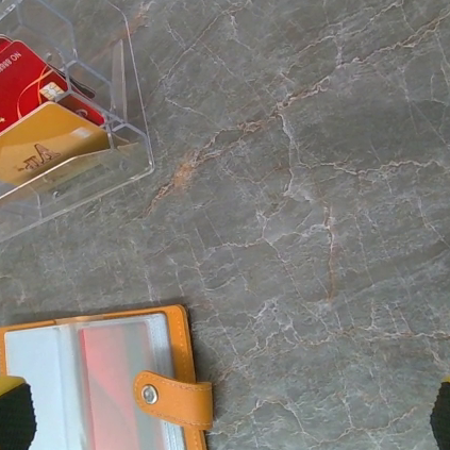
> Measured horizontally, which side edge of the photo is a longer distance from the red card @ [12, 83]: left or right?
right
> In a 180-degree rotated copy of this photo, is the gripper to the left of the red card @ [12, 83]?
yes
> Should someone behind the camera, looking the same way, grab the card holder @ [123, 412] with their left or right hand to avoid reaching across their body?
left
